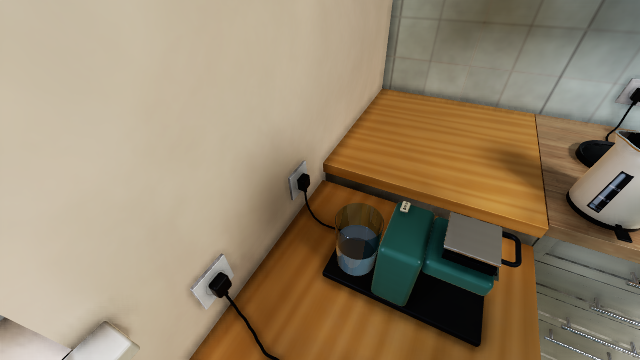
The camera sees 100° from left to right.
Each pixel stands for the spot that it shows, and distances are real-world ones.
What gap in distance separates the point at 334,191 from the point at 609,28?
994mm

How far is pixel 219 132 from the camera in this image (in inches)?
17.44

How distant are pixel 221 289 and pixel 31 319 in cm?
26.9

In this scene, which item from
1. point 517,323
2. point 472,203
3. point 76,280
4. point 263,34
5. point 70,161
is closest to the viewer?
point 70,161

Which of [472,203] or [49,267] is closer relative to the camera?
[49,267]

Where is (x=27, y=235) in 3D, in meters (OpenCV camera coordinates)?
(-0.282, 0.053, 0.260)

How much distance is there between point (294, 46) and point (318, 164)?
0.379 metres

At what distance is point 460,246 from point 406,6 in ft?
3.262

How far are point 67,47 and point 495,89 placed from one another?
1275 mm

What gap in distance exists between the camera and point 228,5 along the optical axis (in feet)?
1.274

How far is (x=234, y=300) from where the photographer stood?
2.064 ft

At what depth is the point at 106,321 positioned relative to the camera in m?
0.354

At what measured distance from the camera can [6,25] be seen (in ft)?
0.693

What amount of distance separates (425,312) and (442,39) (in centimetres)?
99.8

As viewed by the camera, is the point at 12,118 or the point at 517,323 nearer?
the point at 12,118

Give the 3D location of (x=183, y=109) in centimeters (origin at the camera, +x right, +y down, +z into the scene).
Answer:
(-18.8, -9.7, 37.1)

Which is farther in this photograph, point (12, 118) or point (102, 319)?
point (102, 319)

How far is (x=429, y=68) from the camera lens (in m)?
1.145

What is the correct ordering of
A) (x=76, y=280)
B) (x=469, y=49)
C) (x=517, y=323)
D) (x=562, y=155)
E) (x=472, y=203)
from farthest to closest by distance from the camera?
1. (x=469, y=49)
2. (x=562, y=155)
3. (x=472, y=203)
4. (x=517, y=323)
5. (x=76, y=280)

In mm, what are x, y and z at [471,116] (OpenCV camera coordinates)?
(601, -252, 1070)

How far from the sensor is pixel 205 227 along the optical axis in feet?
1.567

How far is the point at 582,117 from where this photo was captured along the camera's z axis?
39.62 inches

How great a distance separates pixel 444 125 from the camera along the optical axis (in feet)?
3.374
